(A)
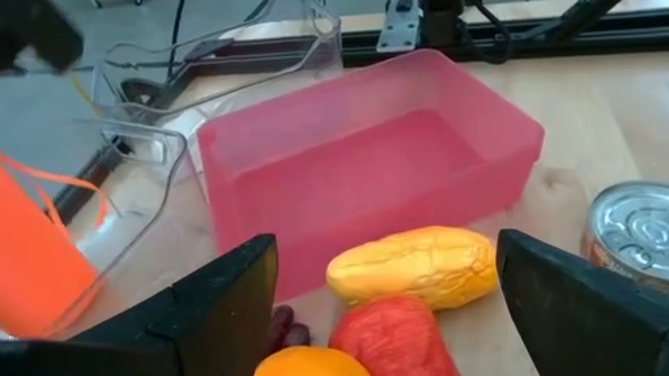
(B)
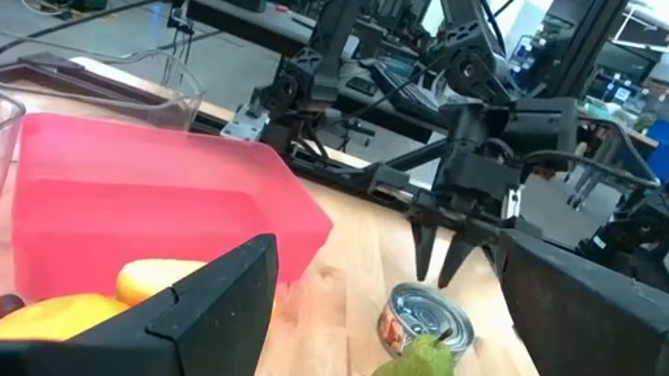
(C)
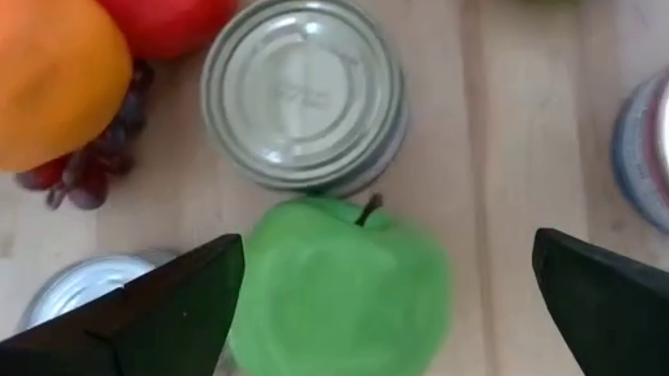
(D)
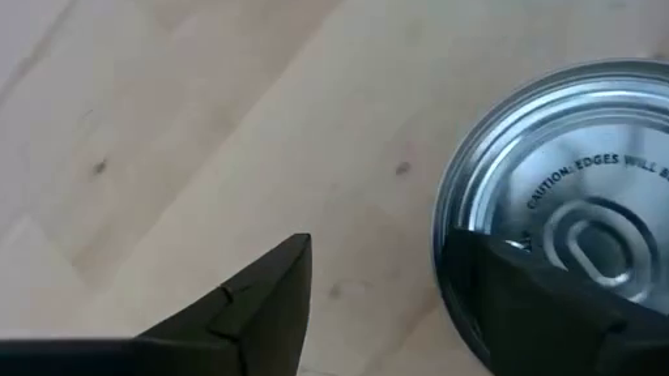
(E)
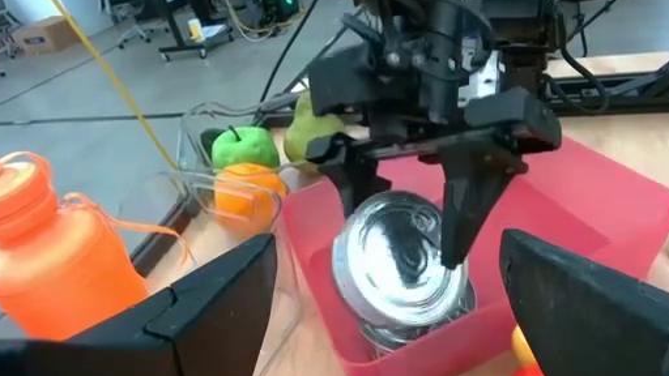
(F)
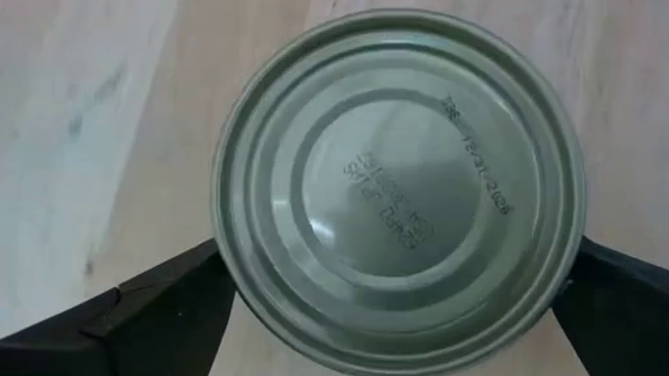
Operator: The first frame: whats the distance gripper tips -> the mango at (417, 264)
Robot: 0.162 m
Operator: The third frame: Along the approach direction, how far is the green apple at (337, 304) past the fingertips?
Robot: 0.015 m
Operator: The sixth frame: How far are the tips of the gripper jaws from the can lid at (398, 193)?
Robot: 0.025 m
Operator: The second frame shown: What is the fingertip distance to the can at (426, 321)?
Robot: 0.289 m
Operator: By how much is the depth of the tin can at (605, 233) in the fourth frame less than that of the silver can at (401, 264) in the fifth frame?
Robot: 0.152 m
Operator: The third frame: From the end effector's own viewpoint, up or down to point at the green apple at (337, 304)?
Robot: down
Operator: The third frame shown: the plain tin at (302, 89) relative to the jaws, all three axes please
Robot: 0.027 m to the left; 0.030 m up; 0.066 m forward
